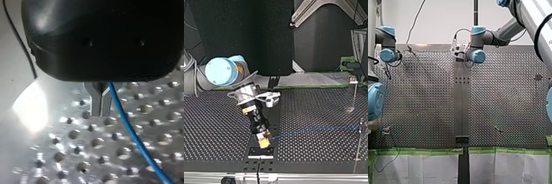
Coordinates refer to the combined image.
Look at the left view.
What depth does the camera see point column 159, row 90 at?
~0.186 meters
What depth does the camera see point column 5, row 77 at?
~0.246 meters
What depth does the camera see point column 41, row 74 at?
~0.233 meters
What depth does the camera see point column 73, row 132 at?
~0.175 meters
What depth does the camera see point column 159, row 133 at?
~0.160 meters
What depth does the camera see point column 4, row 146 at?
~0.180 meters
